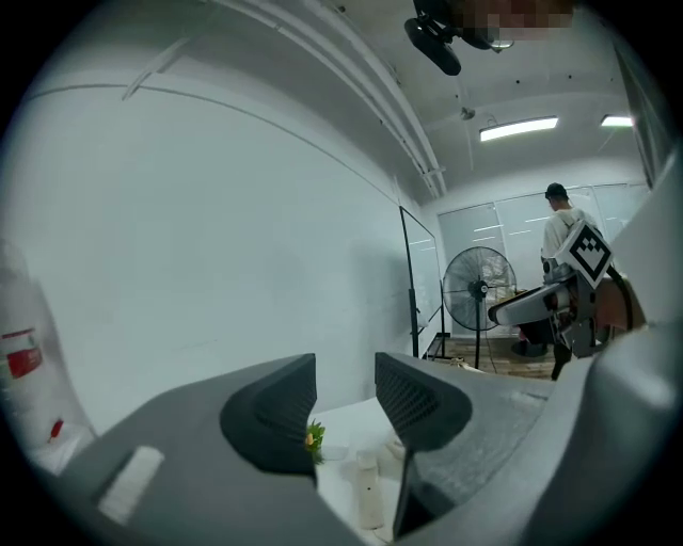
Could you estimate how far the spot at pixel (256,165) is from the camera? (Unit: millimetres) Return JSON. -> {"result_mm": 612}
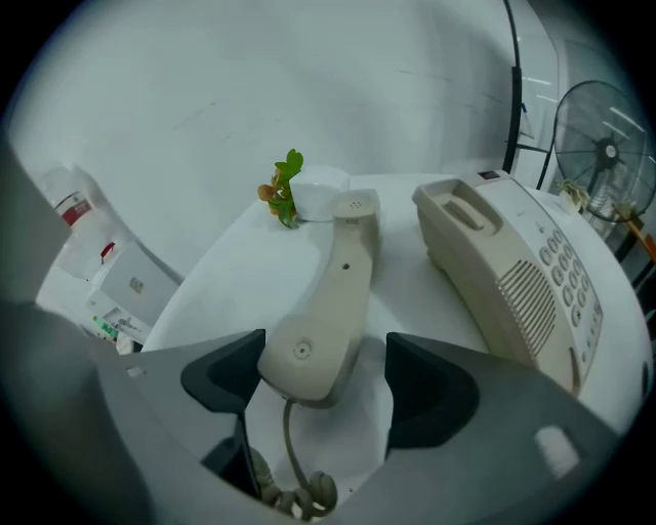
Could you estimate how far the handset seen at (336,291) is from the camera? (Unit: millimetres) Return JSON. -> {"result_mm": 102}
